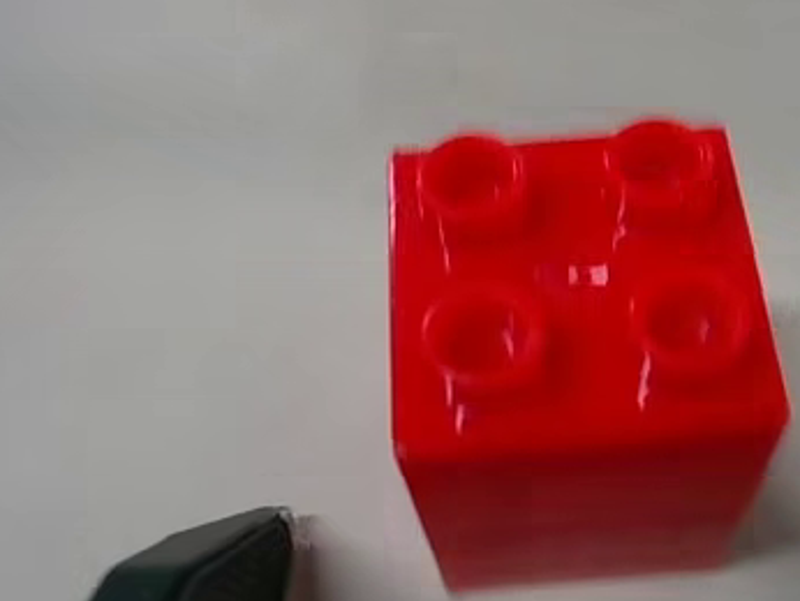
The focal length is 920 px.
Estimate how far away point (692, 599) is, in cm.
9.8
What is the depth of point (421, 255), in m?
0.082
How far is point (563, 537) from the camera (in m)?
0.087
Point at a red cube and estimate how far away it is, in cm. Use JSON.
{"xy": [590, 403], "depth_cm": 7.6}
